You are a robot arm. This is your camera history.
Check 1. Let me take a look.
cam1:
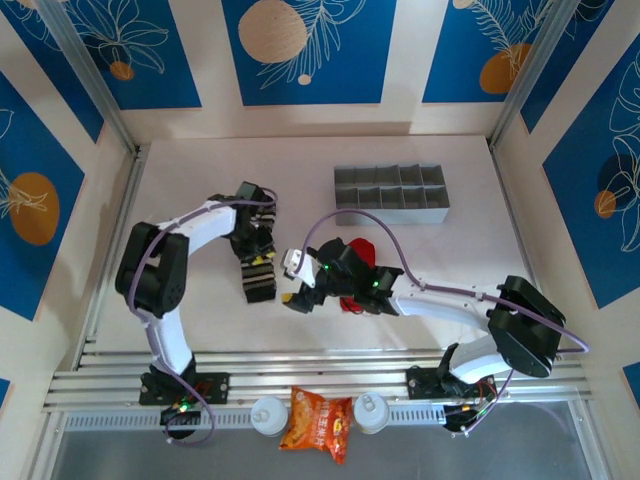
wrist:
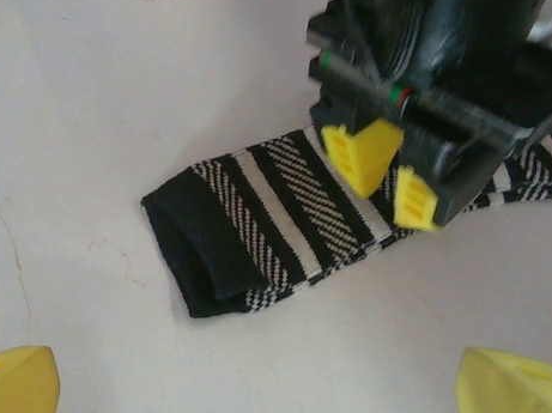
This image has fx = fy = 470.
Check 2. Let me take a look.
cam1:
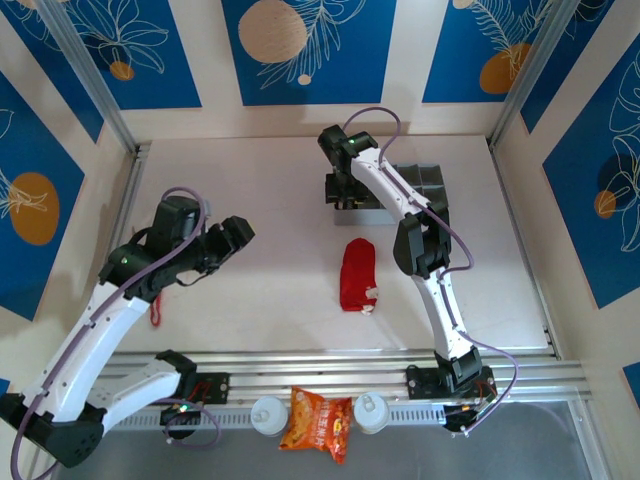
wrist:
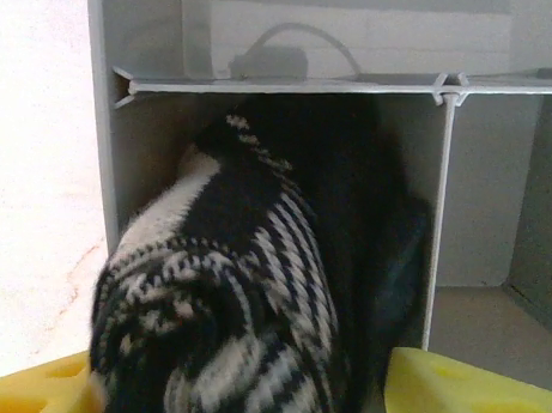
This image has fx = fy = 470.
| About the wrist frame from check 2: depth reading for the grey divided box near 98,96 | 8.3 centimetres |
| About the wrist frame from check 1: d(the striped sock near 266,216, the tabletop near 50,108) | 14.4 centimetres |
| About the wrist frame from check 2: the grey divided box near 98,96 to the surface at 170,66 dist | 5.8 centimetres |
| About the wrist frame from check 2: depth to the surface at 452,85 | 8.7 centimetres |
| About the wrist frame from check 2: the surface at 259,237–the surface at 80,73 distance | 11.3 centimetres |
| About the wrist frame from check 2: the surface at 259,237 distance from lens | 7.8 centimetres |
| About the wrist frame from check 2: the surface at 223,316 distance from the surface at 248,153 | 4.1 centimetres |
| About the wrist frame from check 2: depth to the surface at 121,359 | 6.8 centimetres |
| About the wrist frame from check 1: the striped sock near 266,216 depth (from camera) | 24.9 centimetres |
